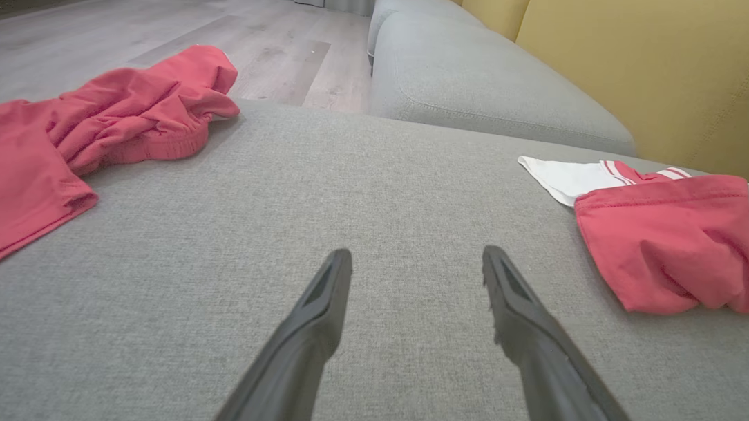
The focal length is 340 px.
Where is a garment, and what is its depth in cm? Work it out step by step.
Position in the image: (678, 241)
Edge pixels: (708, 307), (725, 175)
Span in the image = √((725 - 708)² + (307 - 175)²) = 133 px
Real span ≈ 9.3 cm
Distance from the camera = focal length × real span / span in the image = 340 × 9.3 / 133 = 23.8 cm
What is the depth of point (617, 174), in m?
0.390
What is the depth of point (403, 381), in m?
0.170
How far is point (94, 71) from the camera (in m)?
1.211
